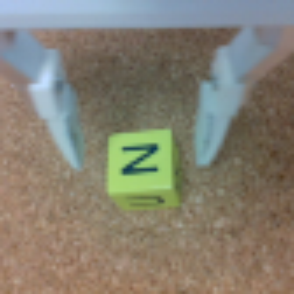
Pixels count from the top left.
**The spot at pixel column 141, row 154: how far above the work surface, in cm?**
3.6 cm

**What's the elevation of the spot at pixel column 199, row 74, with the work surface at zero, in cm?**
0.0 cm

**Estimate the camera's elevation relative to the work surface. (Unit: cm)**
21.0 cm

